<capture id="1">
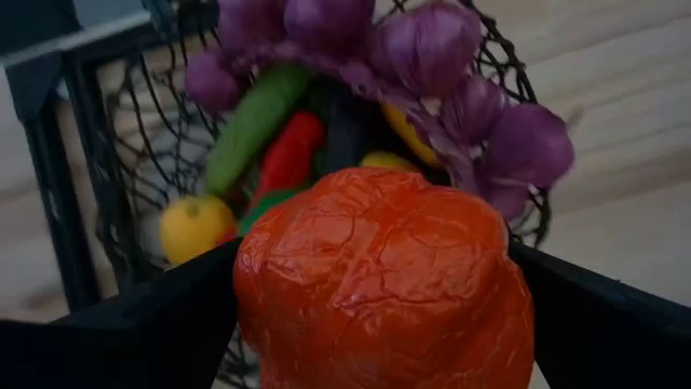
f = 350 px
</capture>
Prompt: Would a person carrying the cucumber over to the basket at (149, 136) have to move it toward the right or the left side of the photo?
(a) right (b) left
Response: b

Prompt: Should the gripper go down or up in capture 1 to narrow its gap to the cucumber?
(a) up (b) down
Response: a

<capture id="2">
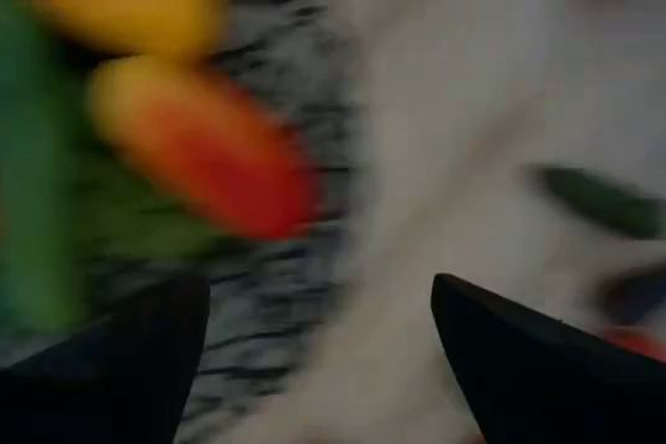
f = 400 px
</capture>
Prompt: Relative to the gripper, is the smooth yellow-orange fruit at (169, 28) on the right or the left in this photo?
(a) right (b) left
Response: b

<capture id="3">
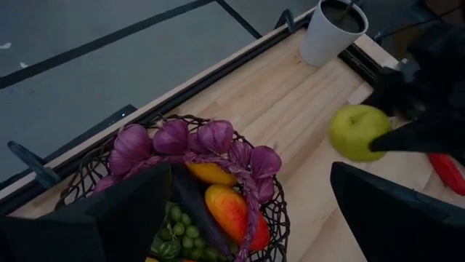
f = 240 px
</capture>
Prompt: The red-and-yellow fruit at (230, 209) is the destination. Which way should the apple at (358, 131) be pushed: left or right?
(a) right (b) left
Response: b

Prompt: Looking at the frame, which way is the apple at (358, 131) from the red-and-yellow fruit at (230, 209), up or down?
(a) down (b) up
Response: b

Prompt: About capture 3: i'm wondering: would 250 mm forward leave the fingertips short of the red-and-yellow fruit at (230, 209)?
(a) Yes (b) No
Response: b

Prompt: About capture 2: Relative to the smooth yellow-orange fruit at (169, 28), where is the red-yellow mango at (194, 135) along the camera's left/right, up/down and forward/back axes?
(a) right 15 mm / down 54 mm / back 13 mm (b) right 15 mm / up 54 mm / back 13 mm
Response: a

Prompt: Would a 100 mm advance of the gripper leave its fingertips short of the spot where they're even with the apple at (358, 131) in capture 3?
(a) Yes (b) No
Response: a

